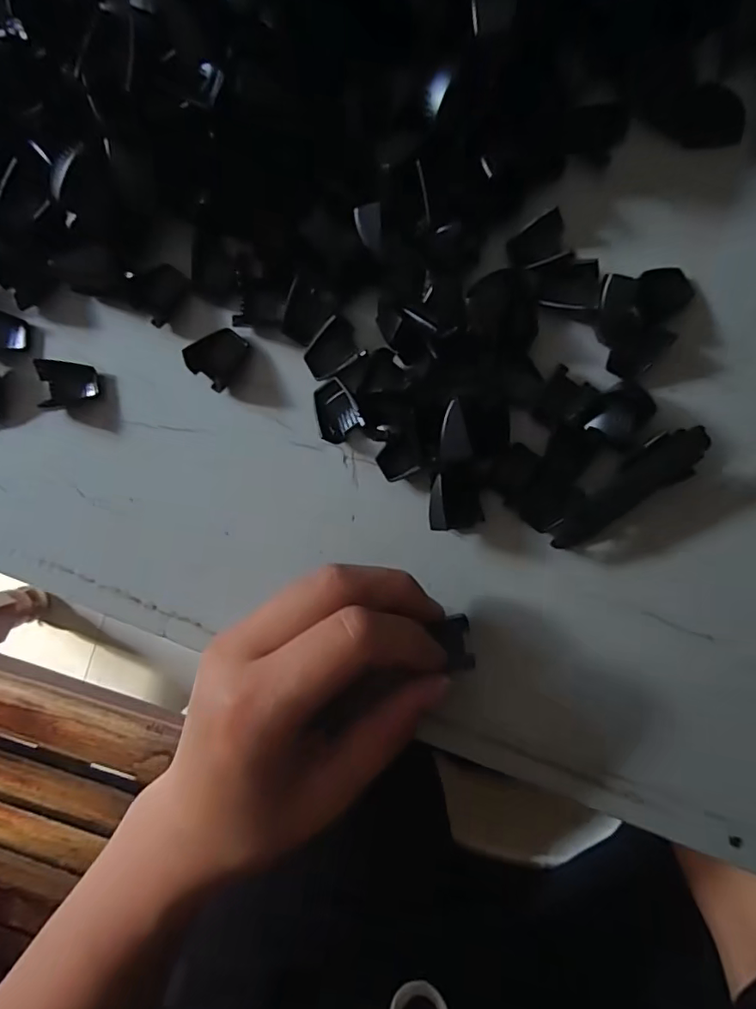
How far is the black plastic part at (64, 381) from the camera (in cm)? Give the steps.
Opposite edges: (38, 378), (101, 378)
Actual size ≈ 2.6 cm
Apparent size = 101 - 38 = 63 px
Focal length ≈ 530 px
Distance from the camera = focal length * actual size / apparent size = 530 * 2.6 / 63 = 21.9 cm
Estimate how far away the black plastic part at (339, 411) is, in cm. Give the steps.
Opposite edges: (321, 385), (346, 441)
Actual size ≈ 2.4 cm
Apparent size = sqrt((346 - 321)^2 + (441 - 385)^2) = 61 px
Distance from the camera = focal length * actual size / apparent size = 530 * 2.4 / 61 = 20.9 cm
